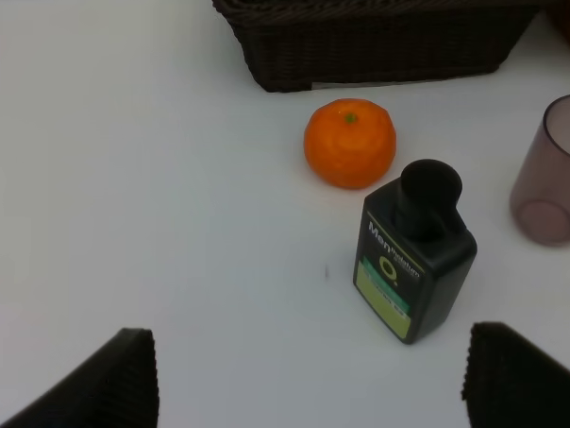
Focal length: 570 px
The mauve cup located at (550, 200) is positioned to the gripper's right.
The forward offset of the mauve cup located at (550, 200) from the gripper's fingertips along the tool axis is 25.9 centimeters.
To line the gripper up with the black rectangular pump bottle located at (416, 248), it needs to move 6.5 centimeters right.
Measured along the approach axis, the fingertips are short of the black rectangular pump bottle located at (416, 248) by 17.8 centimeters.
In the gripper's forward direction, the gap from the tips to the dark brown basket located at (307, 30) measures 38.7 centimeters.
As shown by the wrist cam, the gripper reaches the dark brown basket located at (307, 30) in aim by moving up.
